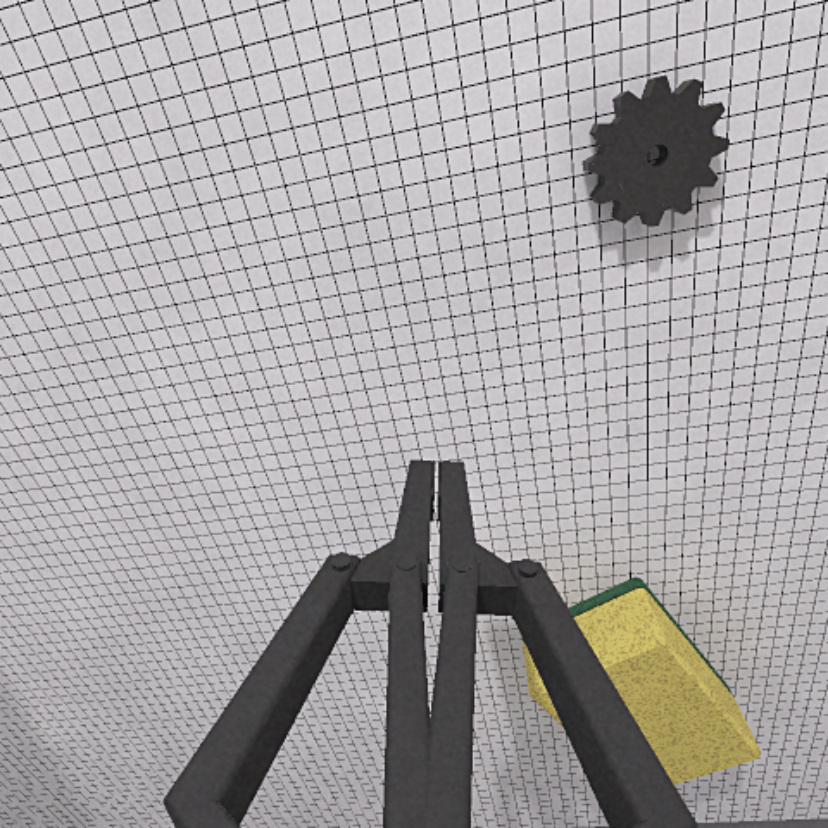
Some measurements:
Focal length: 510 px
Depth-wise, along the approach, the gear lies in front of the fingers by 50 millimeters.
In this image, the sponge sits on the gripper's right.
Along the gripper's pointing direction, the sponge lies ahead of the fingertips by 15 millimeters.
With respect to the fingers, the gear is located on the right.
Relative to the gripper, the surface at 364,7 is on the left.
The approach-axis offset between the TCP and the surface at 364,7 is 60 millimeters.
